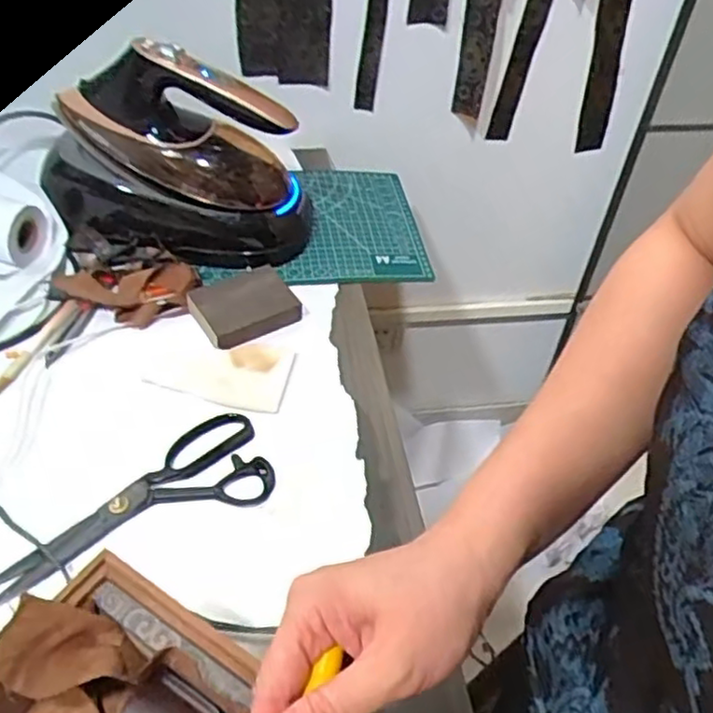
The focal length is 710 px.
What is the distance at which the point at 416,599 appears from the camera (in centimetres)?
30.5

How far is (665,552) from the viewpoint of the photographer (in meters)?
0.240

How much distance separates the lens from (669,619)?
237mm

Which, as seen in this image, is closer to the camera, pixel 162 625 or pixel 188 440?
pixel 162 625

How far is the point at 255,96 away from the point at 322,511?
0.490 metres

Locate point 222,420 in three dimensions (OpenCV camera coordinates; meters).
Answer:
(-0.130, 0.062, 0.694)

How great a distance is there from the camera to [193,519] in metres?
0.628

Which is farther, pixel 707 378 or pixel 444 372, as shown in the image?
pixel 444 372

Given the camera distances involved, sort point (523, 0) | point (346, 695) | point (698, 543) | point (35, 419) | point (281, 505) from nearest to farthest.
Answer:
point (698, 543) → point (346, 695) → point (281, 505) → point (35, 419) → point (523, 0)

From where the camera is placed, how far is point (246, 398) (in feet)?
2.353

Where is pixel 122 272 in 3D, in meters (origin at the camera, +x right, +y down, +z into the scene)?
(-0.271, -0.098, 0.826)

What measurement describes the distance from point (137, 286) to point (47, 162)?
0.597ft

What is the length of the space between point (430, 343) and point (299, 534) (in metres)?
0.966

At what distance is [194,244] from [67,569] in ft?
1.476

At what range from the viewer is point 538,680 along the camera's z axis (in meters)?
0.445

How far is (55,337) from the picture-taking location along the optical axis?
77.8 centimetres

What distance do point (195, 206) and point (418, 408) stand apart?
0.974 m

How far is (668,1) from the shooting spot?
0.999 metres

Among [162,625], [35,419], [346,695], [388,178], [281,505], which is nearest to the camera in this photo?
[346,695]

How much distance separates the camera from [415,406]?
1.701 metres

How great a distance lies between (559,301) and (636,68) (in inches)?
23.95

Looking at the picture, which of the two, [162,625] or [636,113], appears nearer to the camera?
[162,625]

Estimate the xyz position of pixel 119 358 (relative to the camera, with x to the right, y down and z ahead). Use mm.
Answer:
(-245, 2, 739)
